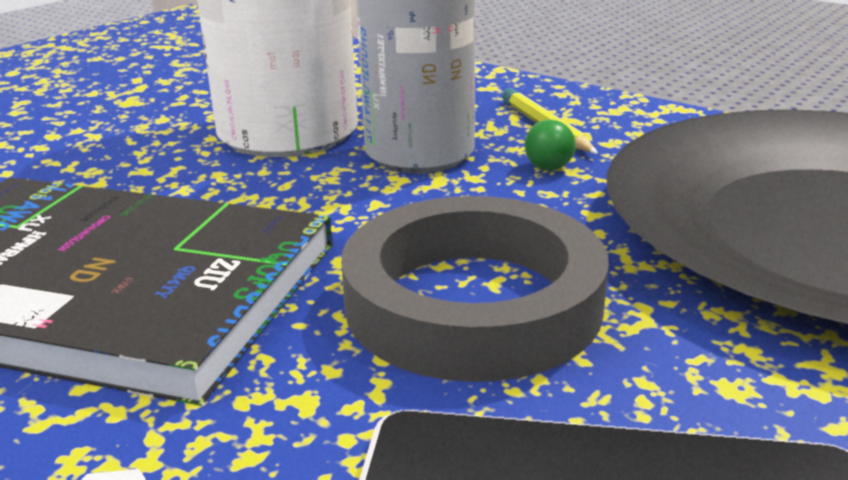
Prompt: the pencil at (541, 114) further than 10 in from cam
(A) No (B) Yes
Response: B

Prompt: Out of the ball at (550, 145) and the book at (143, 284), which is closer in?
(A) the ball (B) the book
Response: B

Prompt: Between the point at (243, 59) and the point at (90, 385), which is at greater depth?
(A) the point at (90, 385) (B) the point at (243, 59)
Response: B

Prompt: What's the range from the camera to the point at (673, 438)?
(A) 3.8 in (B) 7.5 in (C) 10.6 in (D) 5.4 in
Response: C

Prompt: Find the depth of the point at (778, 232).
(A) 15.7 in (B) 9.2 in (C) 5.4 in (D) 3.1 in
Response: A

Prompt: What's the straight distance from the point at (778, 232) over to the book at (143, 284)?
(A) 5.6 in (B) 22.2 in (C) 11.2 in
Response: C

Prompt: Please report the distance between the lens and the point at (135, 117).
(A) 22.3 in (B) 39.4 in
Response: A

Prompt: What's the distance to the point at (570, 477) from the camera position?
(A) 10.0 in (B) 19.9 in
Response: A

